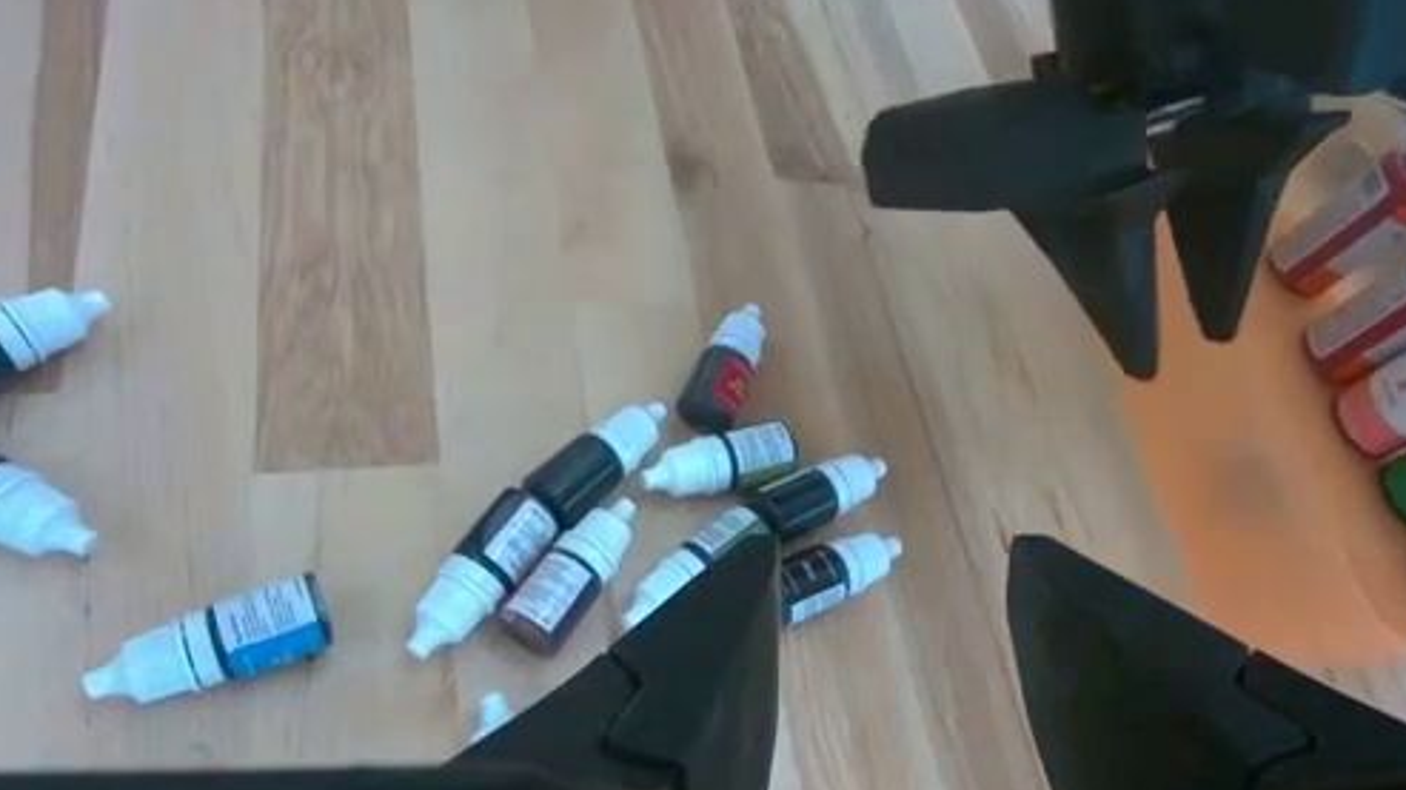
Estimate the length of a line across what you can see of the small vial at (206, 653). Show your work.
Actual span ≈ 1.7 cm
Edges: (193, 612), (216, 682)
Apparent span = √((216 - 193)² + (682 - 612)²) = 74 px
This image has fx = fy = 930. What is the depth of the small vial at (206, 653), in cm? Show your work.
Depth = focal length · actual span / apparent span = 930 · 1.7 / 74 = 21.4 cm
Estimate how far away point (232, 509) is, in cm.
23.8
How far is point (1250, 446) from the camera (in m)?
0.393
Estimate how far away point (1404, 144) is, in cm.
40.8
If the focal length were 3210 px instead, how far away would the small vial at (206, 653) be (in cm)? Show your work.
Depth = focal length · actual span / apparent span = 3210 · 1.7 / 74 = 73.7 cm
